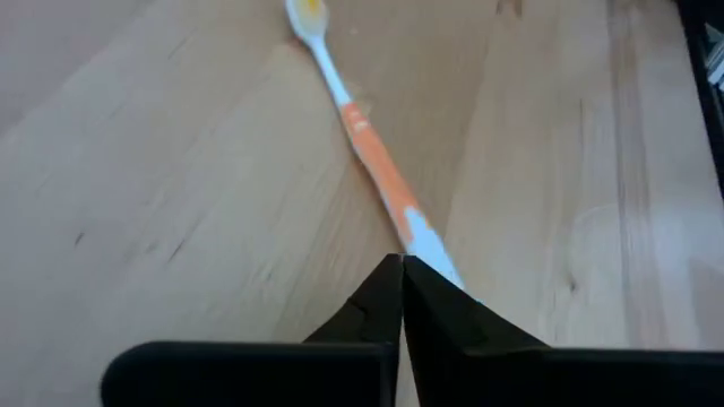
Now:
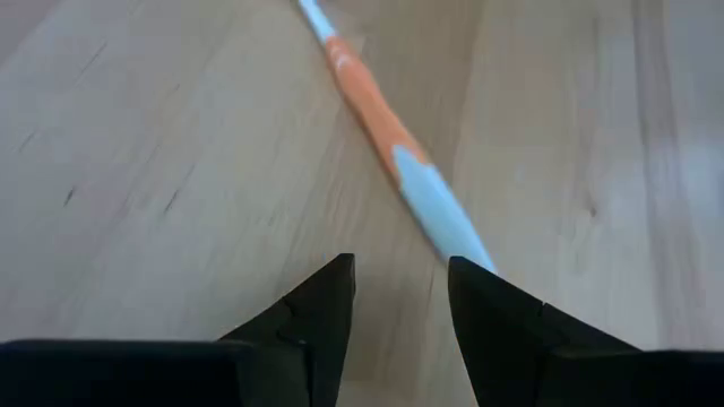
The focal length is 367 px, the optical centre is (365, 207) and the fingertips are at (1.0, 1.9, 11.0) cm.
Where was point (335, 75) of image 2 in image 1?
[348, 136]
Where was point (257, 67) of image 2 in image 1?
[274, 122]
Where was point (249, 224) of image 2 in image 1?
[248, 277]
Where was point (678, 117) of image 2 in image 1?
[651, 192]
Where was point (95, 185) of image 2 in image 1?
[102, 231]
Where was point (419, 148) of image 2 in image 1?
[424, 213]
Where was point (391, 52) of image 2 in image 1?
[396, 118]
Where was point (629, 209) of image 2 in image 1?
[606, 284]
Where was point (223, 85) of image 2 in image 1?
[239, 137]
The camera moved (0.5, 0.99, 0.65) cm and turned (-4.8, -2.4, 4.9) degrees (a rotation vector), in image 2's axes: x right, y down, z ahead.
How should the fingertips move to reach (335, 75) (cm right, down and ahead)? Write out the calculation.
Match in image 1: (348, 136)
Lens distortion: small
Corrected for the turn = (348, 136) rotated by (4.8, 2.4, -4.9) degrees = (356, 105)
Disparity in y = 105 - 75 = 30 px
Pixels from centre = 105 - 207 = -102 px
Depth = (focal length * move down - pixels from centre * move ahead) / disparity = (367 * 0.99 - (-102) * 0.65) / 30 = (363.33 - (-66.3)) / 30 = 429.63 / 30 = 14.3 cm
Right of the camera = (x - centre x) * depth / focal length = (335 - 365) * 14.3 / 367 = -1.2 cm
Down from the camera = (y - centre y) * depth / focal length = (75 - 207) * 14.3 / 367 = -5.1 cm
From the fingertips = (right, down, depth) - fingertips = (-1.2, -5.1, 14.3) - (1.0, 1.9, 11.0) = (-2.2, -7.0, 3.3) cm
Between the fingers? no
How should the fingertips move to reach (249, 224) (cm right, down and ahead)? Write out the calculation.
Match in image 1: (248, 277)
Lens distortion: small
Corrected for the turn = (248, 277) rotated by (4.8, 2.4, -4.9) degrees = (271, 254)
Disparity in y = 254 - 224 = 30 px
Pixels from centre = 254 - 207 = 47 px
Depth = (focal length * move down - pixels from centre * move ahead) / disparity = (367 * 0.99 - 47 * 0.65) / 30 = (363.33 - 30.55) / 30 = 332.78 / 30 = 11.1 cm
Right of the camera = (x - centre x) * depth / focal length = (249 - 365) * 11.1 / 367 = -3.5 cm
Down from the camera = (y - centre y) * depth / focal length = (224 - 207) * 11.1 / 367 = 0.5 cm
From the fingertips = (right, down, depth) - fingertips = (-3.5, 0.5, 11.1) - (1.0, 1.9, 11.0) = (-4.5, -1.4, 0.1) cm
Between the fingers? maybe
